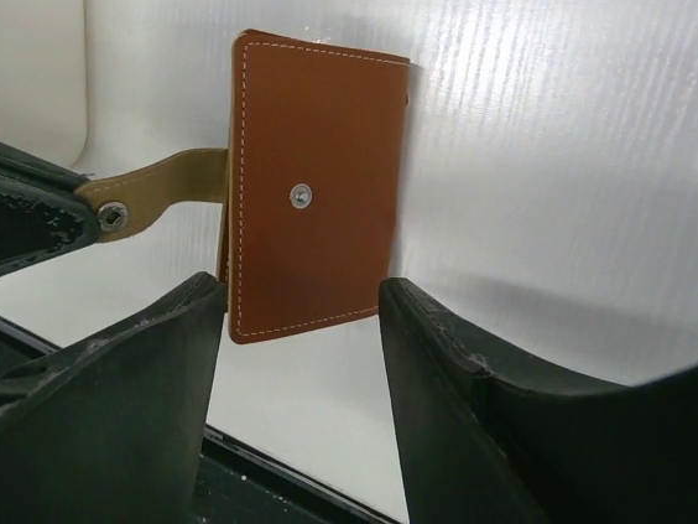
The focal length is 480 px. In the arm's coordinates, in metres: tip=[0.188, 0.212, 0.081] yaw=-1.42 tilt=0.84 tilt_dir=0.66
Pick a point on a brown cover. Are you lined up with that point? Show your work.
Brown cover: pixel (317, 112)
Going straight down, the gripper lands at: (365, 256)
Gap right in the picture ≈ -0.011 m
Gap up in the picture ≈ 0.056 m
Picture right, in the arm's axes = (cos(yaw), sin(yaw)) = (cos(-1.42), sin(-1.42)) = (0.150, -0.989)
Picture up, in the arm's axes = (-sin(yaw), cos(yaw)) = (0.989, 0.150)
Move = gap right * picture right + gap up * picture up = -0.011 * (0.150, -0.989) + 0.056 * (0.989, 0.150) = (0.054, 0.019) m
Target = tip + move = (0.188, 0.212) + (0.054, 0.019) = (0.242, 0.231) m
Distance to move = sqrt(0.054^2 + 0.019^2) = 0.057 m
Lined up (within 0.02 m)? 0.057 >= 0.02, so no
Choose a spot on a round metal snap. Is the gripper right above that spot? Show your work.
Round metal snap: pixel (114, 214)
Going straight down, the gripper lands at: (365, 256)
Gap right in the picture ≈ -0.046 m
Gap up in the picture ≈ 0.024 m
Picture right, in the arm's axes = (cos(yaw), sin(yaw)) = (cos(-1.42), sin(-1.42)) = (0.150, -0.989)
Picture up, in the arm's axes = (-sin(yaw), cos(yaw)) = (0.989, 0.150)
Move = gap right * picture right + gap up * picture up = -0.046 * (0.150, -0.989) + 0.024 * (0.989, 0.150) = (0.017, 0.049) m
Target = tip + move = (0.188, 0.212) + (0.017, 0.049) = (0.205, 0.261) m
Distance to move = sqrt(0.017^2 + 0.049^2) = 0.052 m
Lined up (within 0.02 m)? 0.052 >= 0.02, so no
